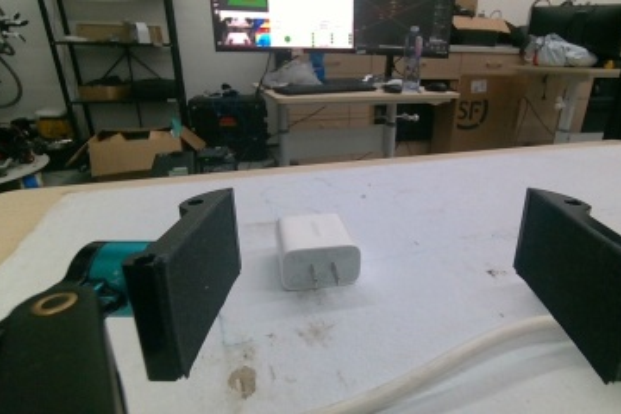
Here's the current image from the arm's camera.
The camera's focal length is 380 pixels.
the charger grasp width (inches): 1.9
depth to the charger (inches): 8.4
